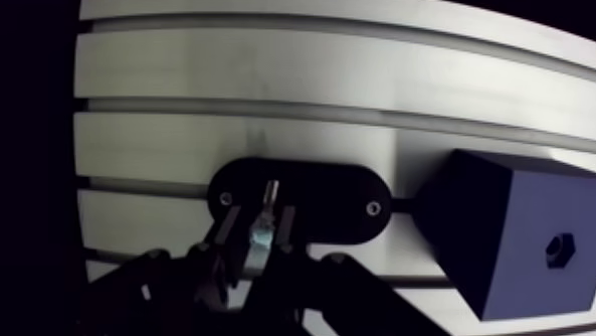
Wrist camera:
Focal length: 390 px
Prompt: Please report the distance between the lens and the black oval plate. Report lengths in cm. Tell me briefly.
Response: It's about 21.0 centimeters away.

